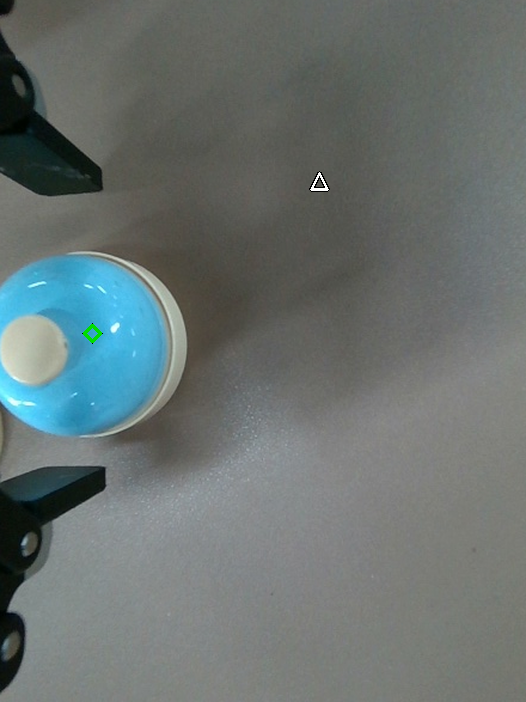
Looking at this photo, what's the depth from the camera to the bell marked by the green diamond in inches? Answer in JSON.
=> {"result_in": 5.1}
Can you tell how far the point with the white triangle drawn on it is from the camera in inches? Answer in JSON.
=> {"result_in": 6.3}
